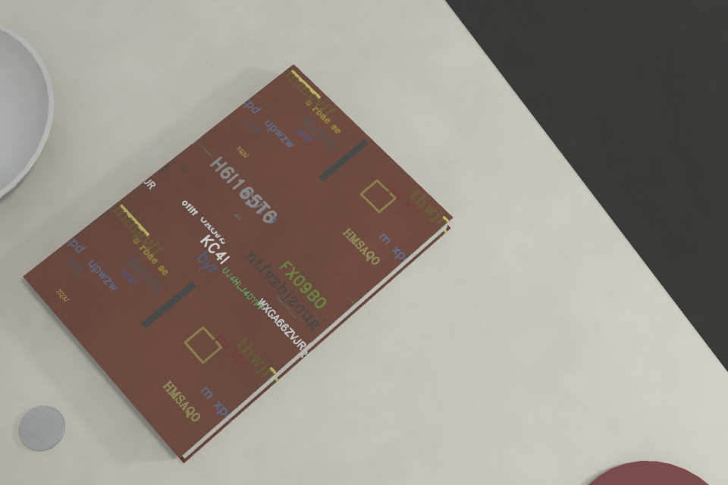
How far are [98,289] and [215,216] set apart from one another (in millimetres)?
76

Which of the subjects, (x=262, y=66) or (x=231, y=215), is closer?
(x=231, y=215)

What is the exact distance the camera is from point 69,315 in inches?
22.65

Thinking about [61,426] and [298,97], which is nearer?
[61,426]

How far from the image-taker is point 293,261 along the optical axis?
1.927 feet

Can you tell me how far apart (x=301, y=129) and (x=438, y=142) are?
3.27 inches

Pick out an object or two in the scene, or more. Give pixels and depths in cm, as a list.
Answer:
- coin [42,428]: 56.7 cm

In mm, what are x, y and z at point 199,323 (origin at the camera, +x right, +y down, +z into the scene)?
(-89, 44, 574)

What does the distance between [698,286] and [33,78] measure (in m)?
0.76

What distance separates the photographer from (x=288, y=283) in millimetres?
583

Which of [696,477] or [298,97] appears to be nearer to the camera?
[696,477]

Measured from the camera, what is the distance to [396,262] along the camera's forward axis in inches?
23.13

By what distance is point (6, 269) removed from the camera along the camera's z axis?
60.3cm

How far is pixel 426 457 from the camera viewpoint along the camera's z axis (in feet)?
1.85

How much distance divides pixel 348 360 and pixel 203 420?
0.09 metres

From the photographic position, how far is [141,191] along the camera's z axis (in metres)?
0.60

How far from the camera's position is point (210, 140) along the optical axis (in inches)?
24.21

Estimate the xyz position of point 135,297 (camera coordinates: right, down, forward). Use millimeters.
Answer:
(-125, 30, 579)
